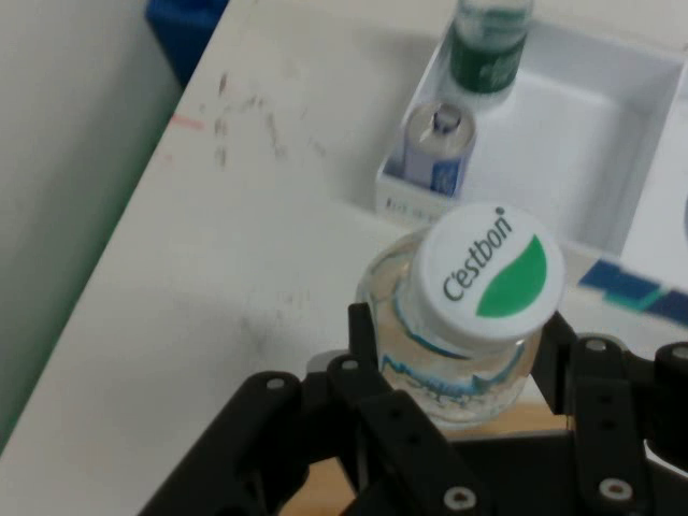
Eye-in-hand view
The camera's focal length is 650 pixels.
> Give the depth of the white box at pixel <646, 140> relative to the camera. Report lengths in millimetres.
566 mm
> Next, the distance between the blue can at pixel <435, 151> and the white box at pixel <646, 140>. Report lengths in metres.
0.23 m
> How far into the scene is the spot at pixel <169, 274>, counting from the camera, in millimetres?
571 mm
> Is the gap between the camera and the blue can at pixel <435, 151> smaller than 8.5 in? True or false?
False
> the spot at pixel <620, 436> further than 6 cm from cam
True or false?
True
